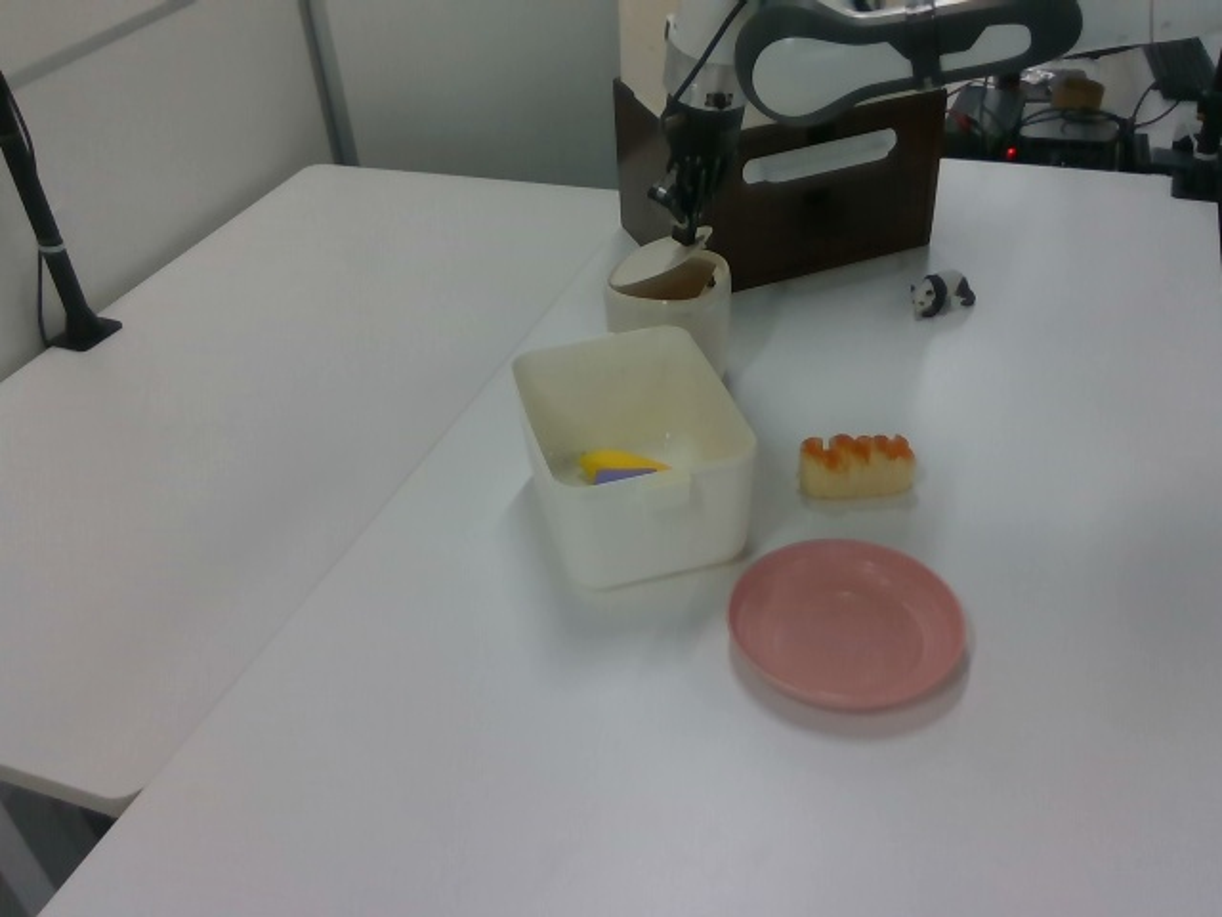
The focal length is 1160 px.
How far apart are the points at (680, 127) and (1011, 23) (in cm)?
32.9
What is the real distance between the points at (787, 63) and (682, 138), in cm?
20.5
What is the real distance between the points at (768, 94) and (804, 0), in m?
0.076
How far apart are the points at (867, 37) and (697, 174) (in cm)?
27.9
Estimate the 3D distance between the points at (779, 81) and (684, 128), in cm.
18.7
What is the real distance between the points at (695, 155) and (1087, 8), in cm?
37.2
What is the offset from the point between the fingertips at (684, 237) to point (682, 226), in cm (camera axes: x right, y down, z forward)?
-0.4, -0.7, -2.8
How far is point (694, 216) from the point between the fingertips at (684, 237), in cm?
4.2
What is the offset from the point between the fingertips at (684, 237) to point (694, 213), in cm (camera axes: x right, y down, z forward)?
0.7, -1.7, -4.4
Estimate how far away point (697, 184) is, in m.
1.154
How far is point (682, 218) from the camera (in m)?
1.178
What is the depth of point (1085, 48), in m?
0.893
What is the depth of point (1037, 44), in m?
0.872
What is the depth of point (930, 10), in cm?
88.2
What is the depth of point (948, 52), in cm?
88.7
